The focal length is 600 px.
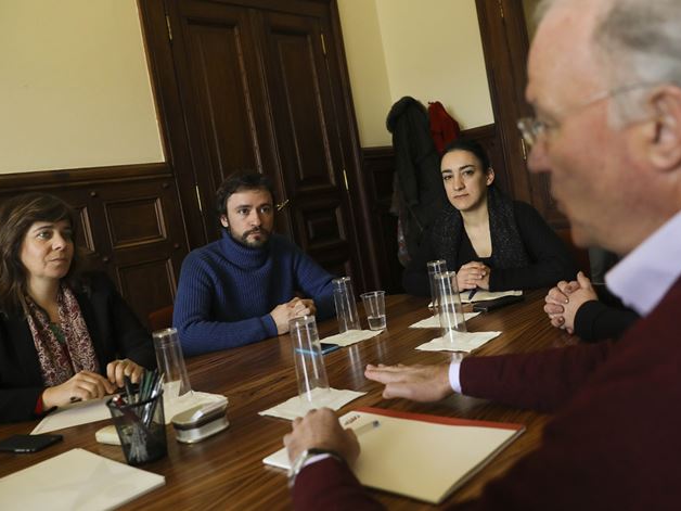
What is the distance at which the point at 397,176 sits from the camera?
456cm

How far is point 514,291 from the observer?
1.99 m

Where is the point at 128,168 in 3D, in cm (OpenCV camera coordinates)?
(-116, -47, 332)

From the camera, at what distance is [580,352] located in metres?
0.99

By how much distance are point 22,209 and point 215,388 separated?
1.09m

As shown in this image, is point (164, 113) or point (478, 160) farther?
point (164, 113)

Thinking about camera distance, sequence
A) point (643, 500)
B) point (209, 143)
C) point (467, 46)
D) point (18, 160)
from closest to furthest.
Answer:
point (643, 500) → point (18, 160) → point (209, 143) → point (467, 46)

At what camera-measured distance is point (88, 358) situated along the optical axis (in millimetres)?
2057

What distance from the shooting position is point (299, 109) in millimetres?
4241

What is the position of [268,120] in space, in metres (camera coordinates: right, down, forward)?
(-0.48, -0.90, 4.03)

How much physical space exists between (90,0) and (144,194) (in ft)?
3.51

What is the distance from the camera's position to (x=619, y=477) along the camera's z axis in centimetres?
48

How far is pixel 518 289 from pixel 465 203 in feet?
1.98

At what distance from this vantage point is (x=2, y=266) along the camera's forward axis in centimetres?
201

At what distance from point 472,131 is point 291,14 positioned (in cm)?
156

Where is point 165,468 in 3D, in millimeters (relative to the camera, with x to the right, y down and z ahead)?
(-289, 352, 1003)

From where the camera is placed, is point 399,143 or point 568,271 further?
point 399,143

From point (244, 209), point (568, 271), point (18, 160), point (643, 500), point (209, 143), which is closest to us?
point (643, 500)

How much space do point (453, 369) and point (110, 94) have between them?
2916 millimetres

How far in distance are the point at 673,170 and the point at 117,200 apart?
3.09 metres

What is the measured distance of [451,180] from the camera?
8.48 feet

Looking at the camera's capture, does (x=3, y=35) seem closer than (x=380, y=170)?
Yes

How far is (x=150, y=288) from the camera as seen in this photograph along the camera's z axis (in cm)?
341
